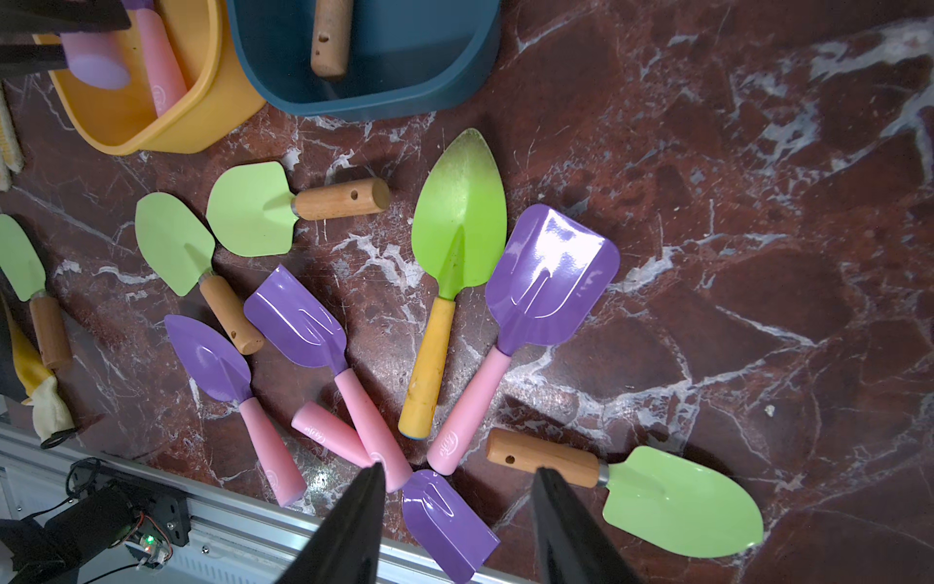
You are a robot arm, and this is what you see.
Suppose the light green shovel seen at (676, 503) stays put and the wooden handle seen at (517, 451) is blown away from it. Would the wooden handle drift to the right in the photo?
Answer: No.
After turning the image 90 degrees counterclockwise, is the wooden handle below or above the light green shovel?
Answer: Below.
